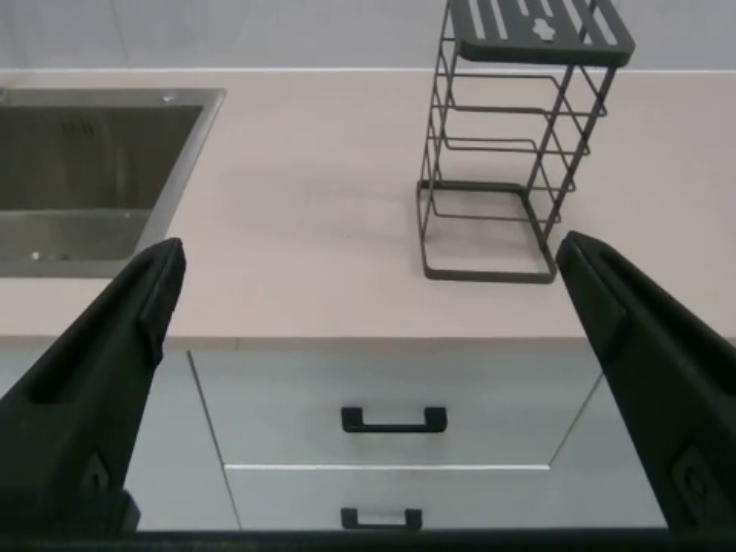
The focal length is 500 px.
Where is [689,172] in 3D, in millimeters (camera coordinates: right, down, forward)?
(377, -122, 616)

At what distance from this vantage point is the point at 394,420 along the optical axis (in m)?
0.50

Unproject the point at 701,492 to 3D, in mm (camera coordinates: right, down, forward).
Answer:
(53, 35, 82)

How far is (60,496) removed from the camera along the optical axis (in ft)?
0.21

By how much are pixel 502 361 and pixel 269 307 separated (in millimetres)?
204

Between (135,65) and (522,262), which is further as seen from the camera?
(135,65)

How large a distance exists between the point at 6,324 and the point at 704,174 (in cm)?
73.8

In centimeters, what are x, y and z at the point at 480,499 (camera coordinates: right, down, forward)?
(13.8, 27.6, 62.6)

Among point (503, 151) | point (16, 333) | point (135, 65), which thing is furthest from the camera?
point (135, 65)

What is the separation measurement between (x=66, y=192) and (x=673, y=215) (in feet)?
2.72

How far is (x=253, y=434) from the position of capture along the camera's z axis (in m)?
0.50

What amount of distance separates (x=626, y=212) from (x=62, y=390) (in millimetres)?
569

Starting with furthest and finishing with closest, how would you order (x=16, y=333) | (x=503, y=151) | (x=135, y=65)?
(x=135, y=65), (x=503, y=151), (x=16, y=333)

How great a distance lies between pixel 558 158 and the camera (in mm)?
630

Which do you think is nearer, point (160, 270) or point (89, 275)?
point (160, 270)

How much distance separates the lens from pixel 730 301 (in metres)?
0.45

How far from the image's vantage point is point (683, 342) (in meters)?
0.10

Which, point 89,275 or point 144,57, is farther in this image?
point 144,57

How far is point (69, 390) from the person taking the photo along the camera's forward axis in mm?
81

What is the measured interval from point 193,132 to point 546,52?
0.46 meters

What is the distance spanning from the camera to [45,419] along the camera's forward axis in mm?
72

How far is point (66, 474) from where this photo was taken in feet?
0.22

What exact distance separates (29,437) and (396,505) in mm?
625
